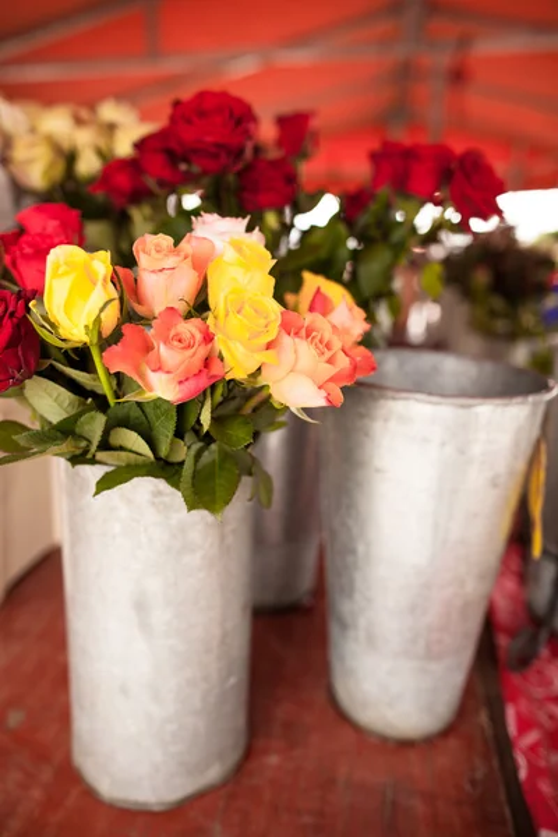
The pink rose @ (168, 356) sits sixty centimetres from the camera.
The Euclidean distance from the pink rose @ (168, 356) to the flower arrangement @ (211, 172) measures twenty-seven centimetres.
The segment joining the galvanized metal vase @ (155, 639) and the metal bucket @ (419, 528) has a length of twenty-four centimetres.
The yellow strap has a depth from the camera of eighty-five centimetres.
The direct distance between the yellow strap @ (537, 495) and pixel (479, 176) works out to twenty-nine centimetres.
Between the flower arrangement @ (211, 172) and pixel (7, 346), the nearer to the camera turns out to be pixel (7, 346).
